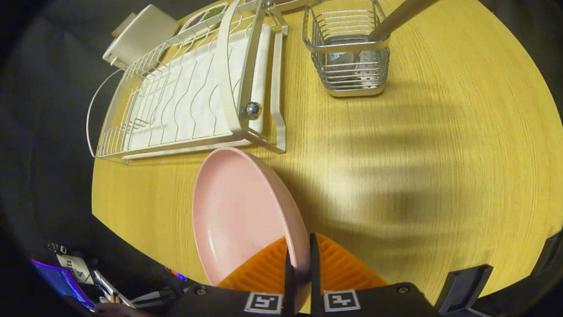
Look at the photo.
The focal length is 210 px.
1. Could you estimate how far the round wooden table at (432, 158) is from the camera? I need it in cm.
16.7 cm.
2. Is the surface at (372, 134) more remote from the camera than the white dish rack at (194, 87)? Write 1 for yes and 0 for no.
0
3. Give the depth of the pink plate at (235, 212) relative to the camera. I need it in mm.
212 mm.
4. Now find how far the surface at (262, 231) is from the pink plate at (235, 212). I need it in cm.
4.4 cm.
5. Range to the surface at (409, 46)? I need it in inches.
8.1 in.
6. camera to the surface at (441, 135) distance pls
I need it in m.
0.168 m.
